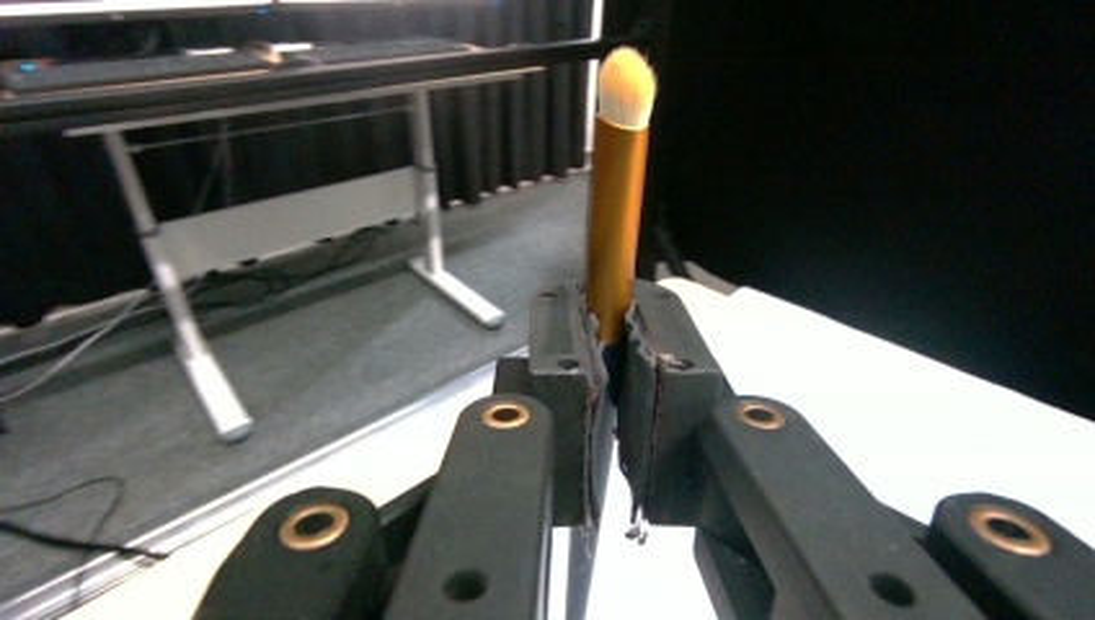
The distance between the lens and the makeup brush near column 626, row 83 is 3.0in.
